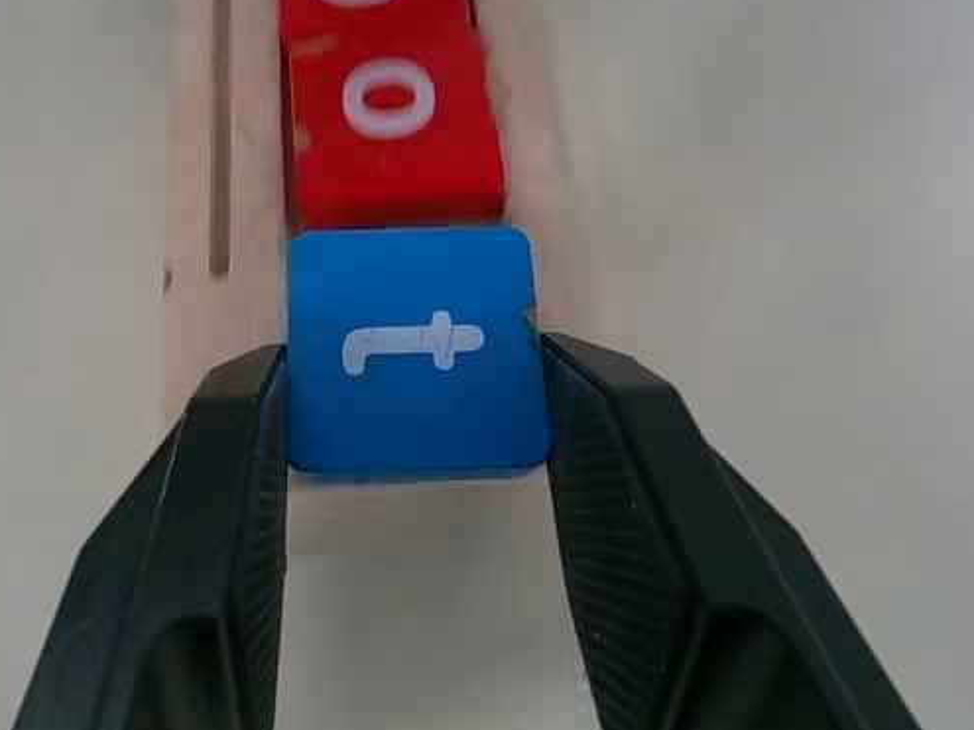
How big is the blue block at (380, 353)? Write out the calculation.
True size ≈ 3.1 cm
Edges: (289, 356), (540, 349)
Apparent size = sqrt((540 - 289)^2 + (356 - 349)^2) = 251 px
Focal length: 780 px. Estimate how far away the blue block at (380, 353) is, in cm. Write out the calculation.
Distance = focal length * true size / apparent size = 780 * 3.1 / 251 = 9.6 cm
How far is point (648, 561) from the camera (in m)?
0.06
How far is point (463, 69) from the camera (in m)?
0.11
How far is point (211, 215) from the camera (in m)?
0.12
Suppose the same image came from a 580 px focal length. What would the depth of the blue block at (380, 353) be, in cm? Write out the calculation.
Distance = focal length * true size / apparent size = 580 * 3.1 / 251 = 7.2 cm
